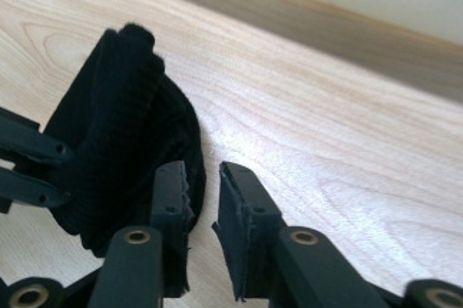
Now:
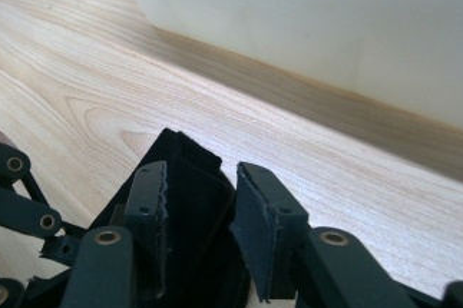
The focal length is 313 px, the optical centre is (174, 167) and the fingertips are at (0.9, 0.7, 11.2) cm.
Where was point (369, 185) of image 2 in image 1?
[342, 102]
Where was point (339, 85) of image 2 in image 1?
out of view
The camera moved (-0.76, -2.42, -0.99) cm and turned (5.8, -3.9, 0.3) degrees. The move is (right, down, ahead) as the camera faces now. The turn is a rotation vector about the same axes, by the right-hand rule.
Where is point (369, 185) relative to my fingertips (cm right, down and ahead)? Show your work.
Same point in image 1: (342, 102)
Lens distortion: small
With the camera's turn undone = (342, 102) rotated by (-5.8, 3.9, -0.3) degrees = (367, 132)
Disparity in y = 132 − 185 = -53 px
Pixels from centre = 132 − 167 = -35 px
Depth = (focal length × move down − pixels from centre × move ahead) / disparity = (313 × (-2.42) − (-35) × (-0.99)) / (-53) = (-757.46 − 34.65) / (-53) = -792.11 / (-53) = 14.9 cm
Right of the camera = (x − centre x) × depth / focal length = (369 − 174) × 14.9 / 313 = 9.3 cm
Down from the camera = (y − centre y) × depth / focal length = (185 − 167) × 14.9 / 313 = 0.9 cm
Offset = (right, down, depth) − fingertips = (9.3, 0.9, 14.9) − (0.9, 0.7, 11.2) = (8.4, 0.2, 3.7) cm
Between the fingers? no
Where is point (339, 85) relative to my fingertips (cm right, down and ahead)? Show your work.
Same point in image 1: out of view, so can't triangulate
Estimated depth ≈ 16.1 cm
Right of the camera = (x − centre x) × depth / focal length = (339 − 174) × 16.1 / 313 = 8.5 cm
Down from the camera = (y − centre y) × depth / focal length = (85 − 167) × 16.1 / 313 = -4.2 cm
Offset = (right, down, depth) − fingertips = (8.5, -4.2, 16.1) − (0.9, 0.7, 11.2) = (7.6, -4.9, 4.9) cm
Between the fingers? no
